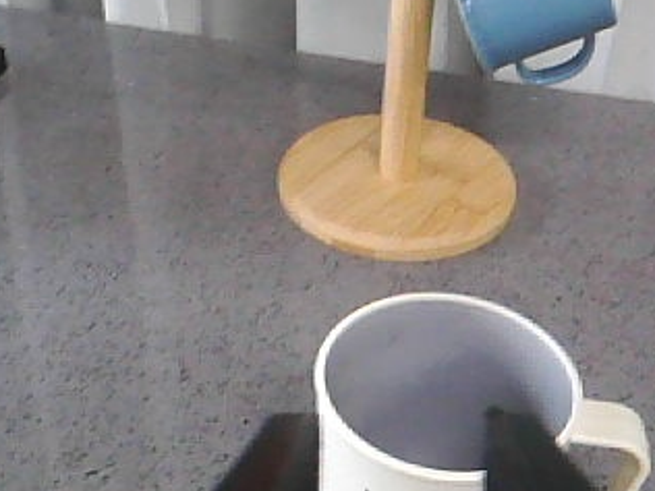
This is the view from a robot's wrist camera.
1. Depth estimate for the point at (595, 222), please.
545 millimeters.
2. What's the distance to the point at (88, 266) from the camera position?
503 millimeters.
3. Say the depth of the point at (158, 90).
640 millimeters.
4. is the point at (278, 479) further away than 200 millimeters from cam
True or false?
False.
